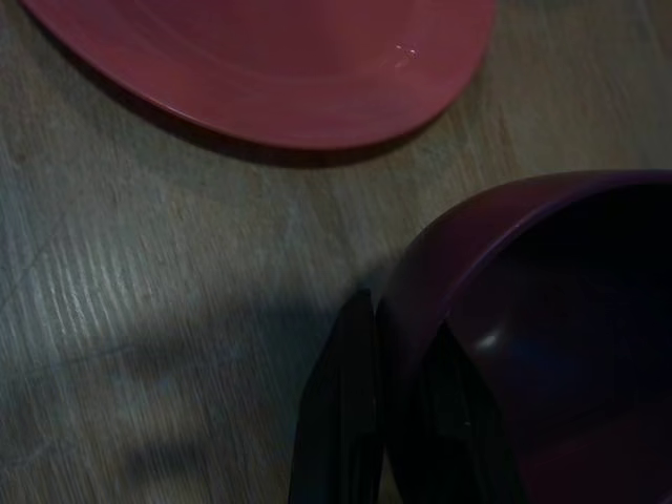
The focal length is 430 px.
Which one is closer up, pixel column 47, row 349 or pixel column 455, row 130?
pixel column 47, row 349

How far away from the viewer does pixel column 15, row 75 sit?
~4.9 inches

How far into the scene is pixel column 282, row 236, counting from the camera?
~5.7 inches

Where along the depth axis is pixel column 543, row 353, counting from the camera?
~5.6 inches

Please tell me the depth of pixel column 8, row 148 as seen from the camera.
~4.8 inches

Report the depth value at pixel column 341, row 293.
~5.9 inches

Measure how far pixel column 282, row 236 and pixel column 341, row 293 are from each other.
~1.1 inches

